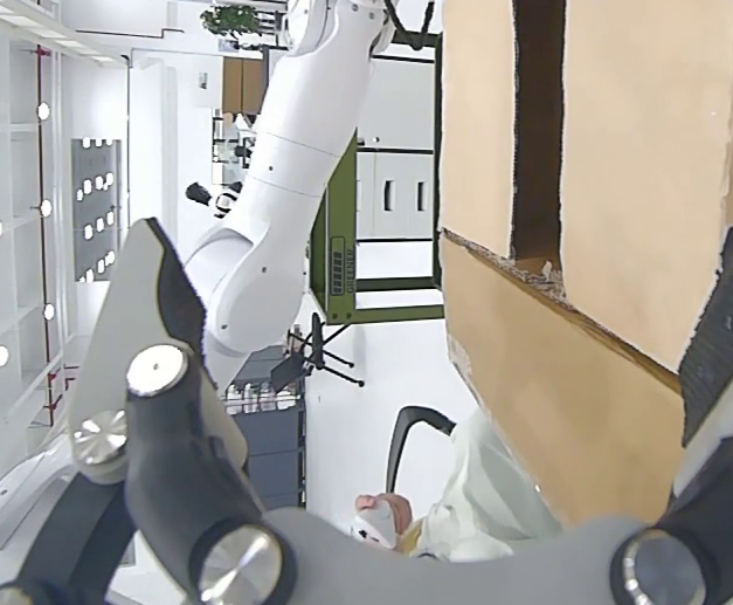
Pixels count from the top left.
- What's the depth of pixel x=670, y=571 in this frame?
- 5.7 cm
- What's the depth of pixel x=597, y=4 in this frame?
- 22.8 cm
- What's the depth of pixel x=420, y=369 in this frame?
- 316.9 cm
